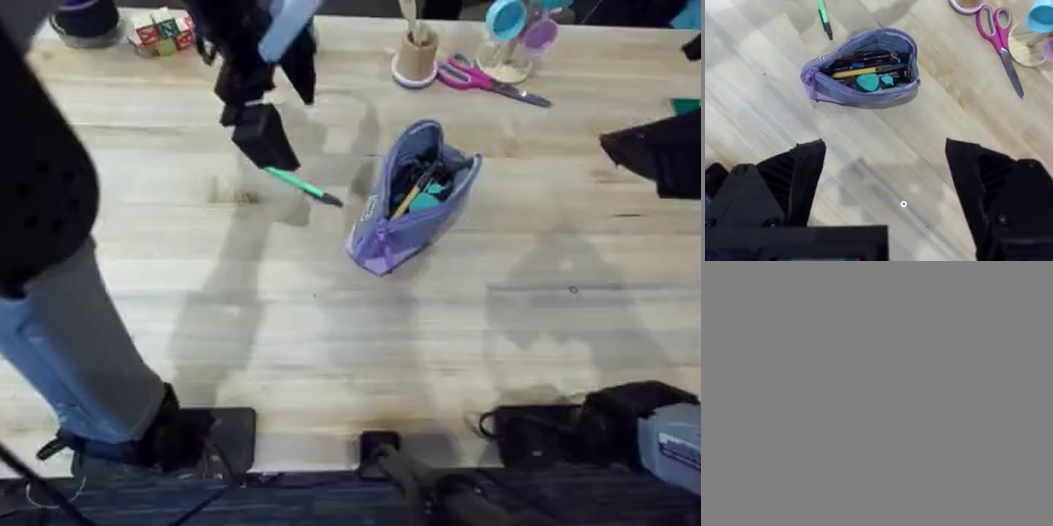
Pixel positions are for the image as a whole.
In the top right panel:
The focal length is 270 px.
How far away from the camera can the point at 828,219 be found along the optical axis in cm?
51.3

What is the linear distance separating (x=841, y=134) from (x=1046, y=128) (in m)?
0.434

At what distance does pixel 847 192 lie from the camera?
1.699ft

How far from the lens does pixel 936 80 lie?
545 mm

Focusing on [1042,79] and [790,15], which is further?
[1042,79]

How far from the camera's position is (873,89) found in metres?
0.491

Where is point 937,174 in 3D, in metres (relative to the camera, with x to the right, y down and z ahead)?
(0.118, 0.089, 0.535)

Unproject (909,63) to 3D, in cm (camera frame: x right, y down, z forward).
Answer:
(5.7, -12.7, 49.8)

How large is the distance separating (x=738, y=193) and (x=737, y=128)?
1.405 ft

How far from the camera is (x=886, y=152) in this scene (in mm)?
528

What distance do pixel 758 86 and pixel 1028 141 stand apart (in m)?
0.561

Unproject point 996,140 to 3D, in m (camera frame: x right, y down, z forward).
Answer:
(0.245, 0.022, 0.550)

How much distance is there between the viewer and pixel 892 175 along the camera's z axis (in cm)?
52.7

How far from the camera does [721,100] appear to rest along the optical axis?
504 millimetres

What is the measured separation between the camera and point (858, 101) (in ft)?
1.643

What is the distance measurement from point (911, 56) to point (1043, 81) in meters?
0.313

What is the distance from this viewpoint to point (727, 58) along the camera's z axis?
50.9 centimetres

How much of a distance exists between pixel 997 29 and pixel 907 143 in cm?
30.8

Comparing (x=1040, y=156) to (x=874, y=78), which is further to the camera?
(x=1040, y=156)

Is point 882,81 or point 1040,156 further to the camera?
point 1040,156

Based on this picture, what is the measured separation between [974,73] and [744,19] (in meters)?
0.472
